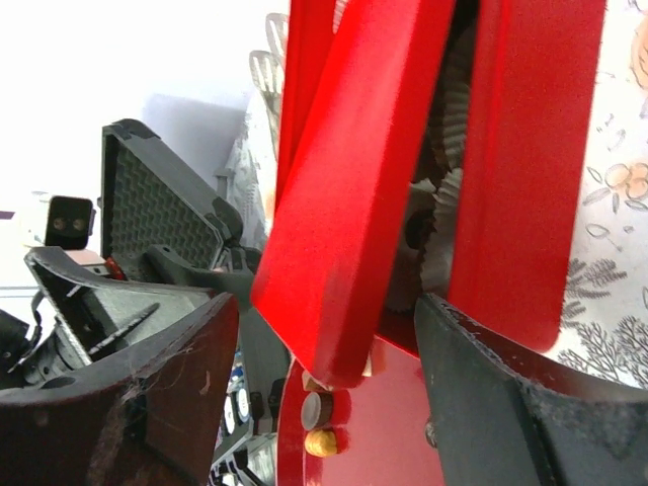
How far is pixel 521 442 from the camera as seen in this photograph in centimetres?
6.6

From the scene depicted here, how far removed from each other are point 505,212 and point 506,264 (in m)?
0.017

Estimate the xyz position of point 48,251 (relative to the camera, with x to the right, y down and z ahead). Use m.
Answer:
(-0.174, 0.005, 0.276)

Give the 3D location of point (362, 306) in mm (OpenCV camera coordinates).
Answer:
(12, 20, 136)

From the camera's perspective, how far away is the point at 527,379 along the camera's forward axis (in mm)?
74

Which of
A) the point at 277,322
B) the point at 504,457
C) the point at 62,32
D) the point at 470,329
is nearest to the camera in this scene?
the point at 504,457

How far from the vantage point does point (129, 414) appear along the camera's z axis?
6.9cm

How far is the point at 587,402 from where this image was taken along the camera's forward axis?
0.050 m

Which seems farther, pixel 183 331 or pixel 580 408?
pixel 183 331

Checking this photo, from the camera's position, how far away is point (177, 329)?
10.7cm

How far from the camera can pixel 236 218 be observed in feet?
1.744

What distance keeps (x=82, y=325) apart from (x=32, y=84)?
0.421m

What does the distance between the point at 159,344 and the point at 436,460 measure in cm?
21.3

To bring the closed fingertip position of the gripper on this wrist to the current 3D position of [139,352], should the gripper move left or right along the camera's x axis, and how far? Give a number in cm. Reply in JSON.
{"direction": "left", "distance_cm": 4.0}

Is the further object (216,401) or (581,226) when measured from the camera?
(581,226)

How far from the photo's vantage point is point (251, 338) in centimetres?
44.8

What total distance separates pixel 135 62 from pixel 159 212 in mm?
187

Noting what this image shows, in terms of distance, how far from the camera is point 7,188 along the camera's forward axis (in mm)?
682

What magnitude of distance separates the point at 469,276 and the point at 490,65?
6.1 centimetres

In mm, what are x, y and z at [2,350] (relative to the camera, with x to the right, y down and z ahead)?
(-229, 77, 309)

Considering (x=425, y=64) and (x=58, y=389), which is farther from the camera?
(x=425, y=64)

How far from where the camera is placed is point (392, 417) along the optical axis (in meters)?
0.292

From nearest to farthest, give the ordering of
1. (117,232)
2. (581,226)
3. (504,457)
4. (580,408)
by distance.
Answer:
(580,408) → (504,457) → (581,226) → (117,232)

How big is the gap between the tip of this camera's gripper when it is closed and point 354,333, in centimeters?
1.8

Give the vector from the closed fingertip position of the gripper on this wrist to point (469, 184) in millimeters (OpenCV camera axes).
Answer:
(42, -37, -21)

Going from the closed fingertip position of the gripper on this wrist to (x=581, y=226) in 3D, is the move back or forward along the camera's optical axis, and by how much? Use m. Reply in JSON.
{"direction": "forward", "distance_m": 0.035}

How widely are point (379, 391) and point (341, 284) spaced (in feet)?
0.623
